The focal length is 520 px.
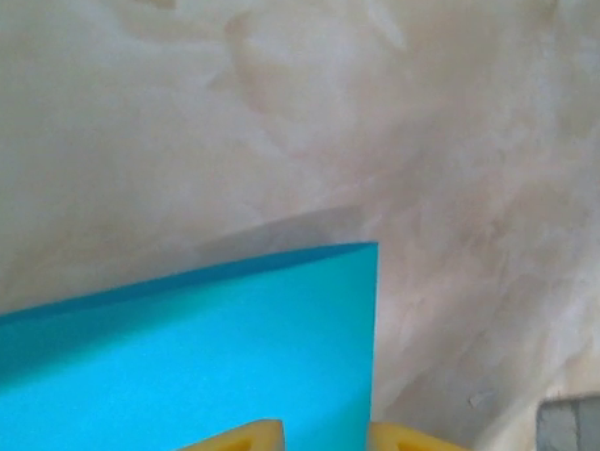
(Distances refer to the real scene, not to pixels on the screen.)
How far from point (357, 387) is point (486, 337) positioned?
8.0 cm

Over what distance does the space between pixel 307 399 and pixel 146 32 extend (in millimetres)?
97

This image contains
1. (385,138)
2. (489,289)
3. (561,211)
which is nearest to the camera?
(385,138)

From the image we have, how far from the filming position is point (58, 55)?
0.100 metres

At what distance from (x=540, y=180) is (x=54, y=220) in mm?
181

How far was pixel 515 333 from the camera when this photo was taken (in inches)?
8.49

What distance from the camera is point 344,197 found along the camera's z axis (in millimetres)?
147

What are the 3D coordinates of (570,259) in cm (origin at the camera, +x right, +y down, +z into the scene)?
(12.7, 1.6, 23.5)

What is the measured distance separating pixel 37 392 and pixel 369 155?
0.335 feet

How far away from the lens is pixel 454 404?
19.7cm

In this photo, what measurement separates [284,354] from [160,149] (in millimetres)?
58

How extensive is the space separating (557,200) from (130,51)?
0.184 meters

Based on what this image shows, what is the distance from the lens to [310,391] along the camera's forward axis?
0.453ft

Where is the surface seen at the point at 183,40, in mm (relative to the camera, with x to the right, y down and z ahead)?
(-25, -39, 114)

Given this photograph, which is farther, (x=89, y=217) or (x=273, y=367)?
(x=273, y=367)

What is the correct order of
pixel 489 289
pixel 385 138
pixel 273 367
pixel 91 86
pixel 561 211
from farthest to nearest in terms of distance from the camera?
1. pixel 561 211
2. pixel 489 289
3. pixel 385 138
4. pixel 273 367
5. pixel 91 86

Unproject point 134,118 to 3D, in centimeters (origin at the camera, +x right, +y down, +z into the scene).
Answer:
(-3.4, -2.2, 11.0)

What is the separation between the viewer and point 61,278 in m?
0.106

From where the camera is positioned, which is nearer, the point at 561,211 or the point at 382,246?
the point at 382,246

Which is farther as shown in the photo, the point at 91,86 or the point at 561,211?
the point at 561,211

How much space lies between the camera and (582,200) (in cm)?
23.2

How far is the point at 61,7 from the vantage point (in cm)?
10.0

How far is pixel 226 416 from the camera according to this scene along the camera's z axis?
12.3 centimetres
